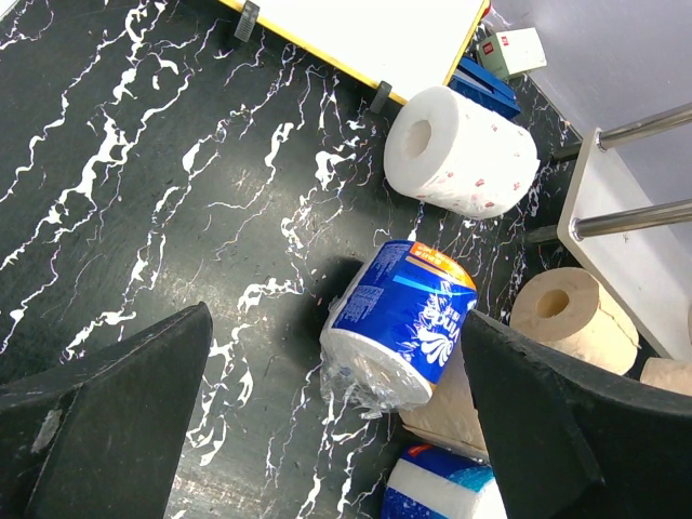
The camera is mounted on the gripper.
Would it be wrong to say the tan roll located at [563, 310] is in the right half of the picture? No.
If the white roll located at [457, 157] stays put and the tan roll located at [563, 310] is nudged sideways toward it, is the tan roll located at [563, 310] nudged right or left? Left.
